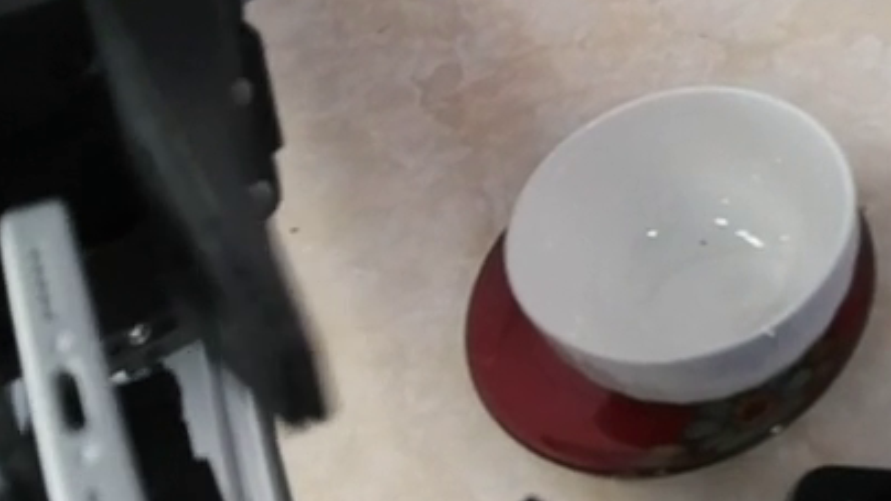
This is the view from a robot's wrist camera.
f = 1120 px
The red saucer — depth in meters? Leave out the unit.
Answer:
0.396
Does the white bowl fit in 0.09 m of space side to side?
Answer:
no
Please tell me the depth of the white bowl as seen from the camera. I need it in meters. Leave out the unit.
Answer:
0.419
